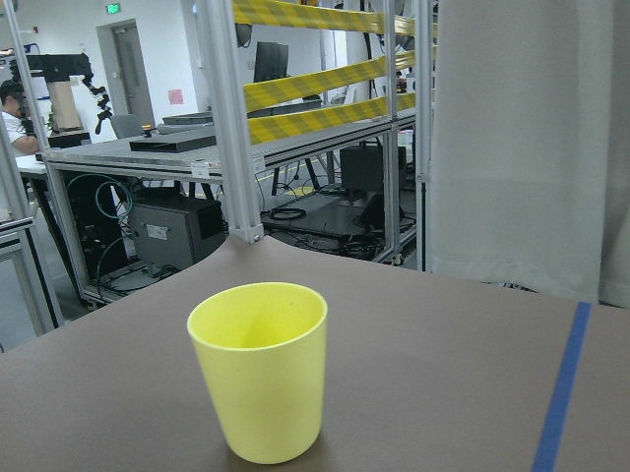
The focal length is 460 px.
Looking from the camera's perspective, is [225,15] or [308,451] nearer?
[308,451]

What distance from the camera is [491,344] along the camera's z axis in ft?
1.214

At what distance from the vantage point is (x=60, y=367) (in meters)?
0.380

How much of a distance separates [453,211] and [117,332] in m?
0.433

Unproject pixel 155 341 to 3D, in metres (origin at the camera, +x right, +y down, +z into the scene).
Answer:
(-0.145, 0.094, 0.415)

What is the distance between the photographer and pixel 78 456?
0.285 meters

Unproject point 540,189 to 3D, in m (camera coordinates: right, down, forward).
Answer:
(0.275, -0.059, 0.555)

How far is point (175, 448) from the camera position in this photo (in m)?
0.283

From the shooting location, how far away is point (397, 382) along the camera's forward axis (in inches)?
12.91

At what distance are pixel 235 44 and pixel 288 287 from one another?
431 millimetres

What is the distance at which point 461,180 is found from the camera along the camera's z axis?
1.969 ft

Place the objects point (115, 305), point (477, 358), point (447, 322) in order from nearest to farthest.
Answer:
point (477, 358)
point (447, 322)
point (115, 305)

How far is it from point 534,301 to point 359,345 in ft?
0.610

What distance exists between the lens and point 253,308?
304 millimetres

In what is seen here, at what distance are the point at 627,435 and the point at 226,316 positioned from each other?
0.819 ft

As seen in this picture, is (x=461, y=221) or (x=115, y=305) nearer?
(x=115, y=305)

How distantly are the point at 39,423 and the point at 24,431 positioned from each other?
0.010 metres

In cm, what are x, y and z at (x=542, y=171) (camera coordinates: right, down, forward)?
(27.8, -8.1, 55.8)

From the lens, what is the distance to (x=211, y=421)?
306mm

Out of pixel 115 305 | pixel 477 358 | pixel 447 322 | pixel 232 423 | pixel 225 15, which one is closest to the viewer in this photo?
pixel 232 423

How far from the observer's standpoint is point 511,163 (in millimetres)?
567

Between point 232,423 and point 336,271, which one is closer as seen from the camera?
point 232,423

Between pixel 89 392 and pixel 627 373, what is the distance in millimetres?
393
